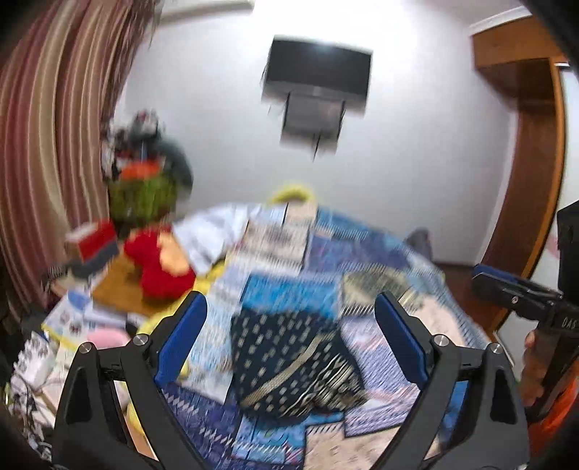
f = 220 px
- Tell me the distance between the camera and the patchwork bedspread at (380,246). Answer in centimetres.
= 87.8
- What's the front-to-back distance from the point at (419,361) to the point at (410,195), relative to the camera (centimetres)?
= 163.5
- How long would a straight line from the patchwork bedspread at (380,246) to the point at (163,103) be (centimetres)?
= 199.1
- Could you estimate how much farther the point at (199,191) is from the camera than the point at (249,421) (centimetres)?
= 148.8
